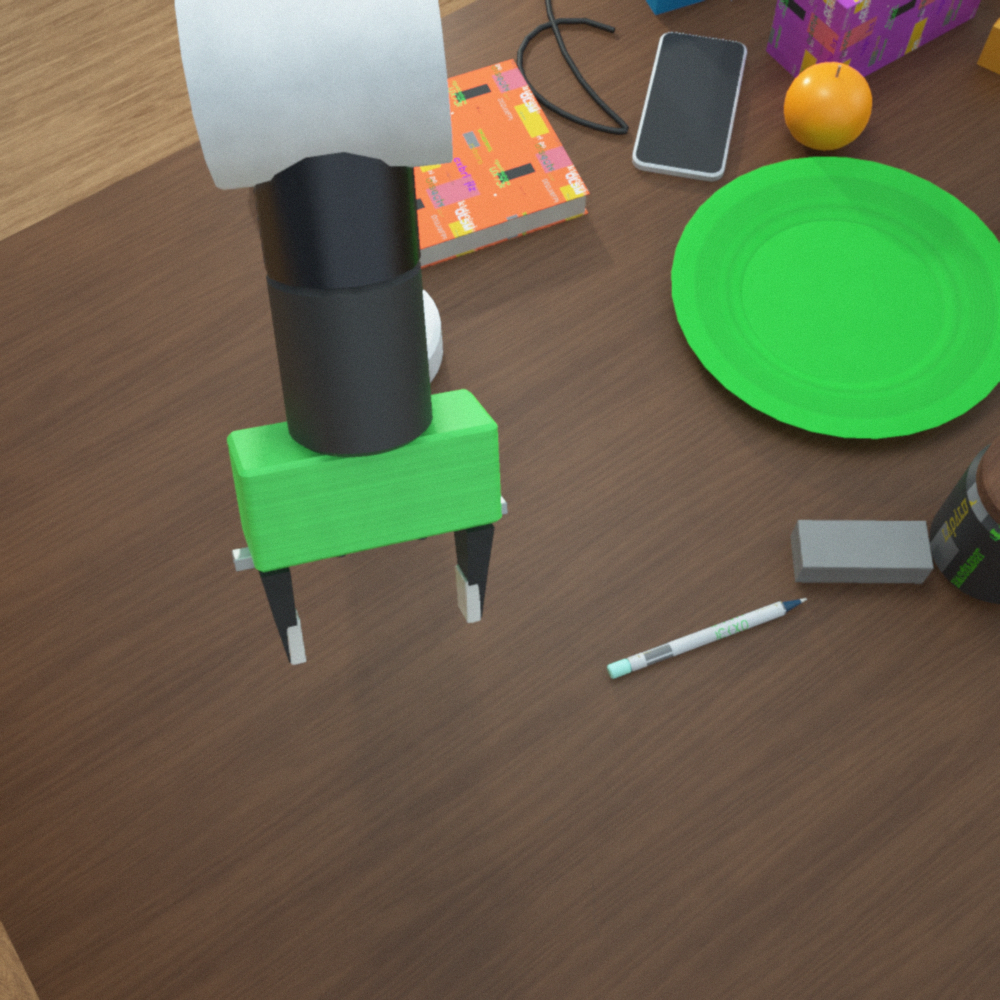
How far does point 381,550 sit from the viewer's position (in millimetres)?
791

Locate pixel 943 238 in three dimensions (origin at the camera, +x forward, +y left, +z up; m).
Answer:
(0.888, -0.328, 0.193)

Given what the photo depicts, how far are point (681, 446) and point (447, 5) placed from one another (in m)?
1.449

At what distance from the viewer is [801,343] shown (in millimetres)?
856

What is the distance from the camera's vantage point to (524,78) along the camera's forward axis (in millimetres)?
976

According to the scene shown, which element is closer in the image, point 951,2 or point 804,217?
point 804,217

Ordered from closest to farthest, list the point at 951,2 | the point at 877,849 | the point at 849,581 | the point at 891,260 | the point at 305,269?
the point at 305,269, the point at 877,849, the point at 849,581, the point at 891,260, the point at 951,2

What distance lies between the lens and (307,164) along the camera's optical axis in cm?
40.0

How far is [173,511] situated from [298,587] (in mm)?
104

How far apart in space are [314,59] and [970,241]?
65.0 centimetres

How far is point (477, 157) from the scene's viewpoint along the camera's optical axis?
91.5cm

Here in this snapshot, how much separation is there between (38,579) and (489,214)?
40.8cm

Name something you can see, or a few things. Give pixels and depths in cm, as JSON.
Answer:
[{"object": "block", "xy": [861, 551], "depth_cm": 75.9}, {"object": "pen", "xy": [701, 638], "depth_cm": 75.1}]

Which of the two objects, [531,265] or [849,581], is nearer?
[849,581]

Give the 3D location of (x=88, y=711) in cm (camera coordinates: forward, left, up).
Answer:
(74.4, 25.5, -13.1)

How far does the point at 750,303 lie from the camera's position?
0.872m

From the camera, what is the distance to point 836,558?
29.80 inches

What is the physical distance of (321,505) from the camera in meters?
0.467
